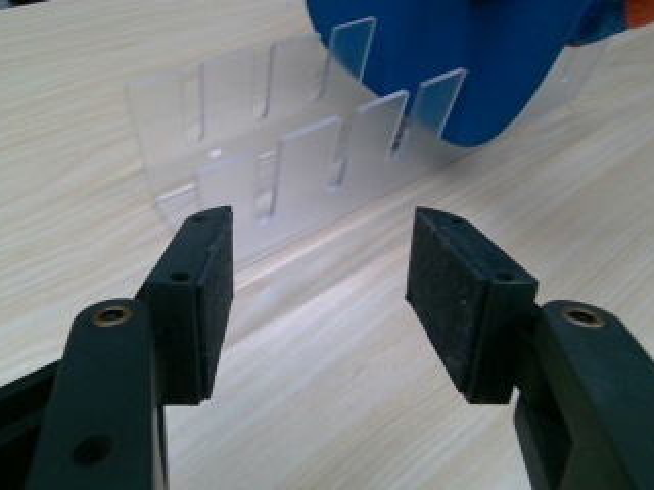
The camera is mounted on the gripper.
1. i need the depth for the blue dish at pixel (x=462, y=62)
About 22.1 centimeters from the camera.
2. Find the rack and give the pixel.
(x=291, y=162)
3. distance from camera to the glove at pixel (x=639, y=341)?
I can't spot any glove.
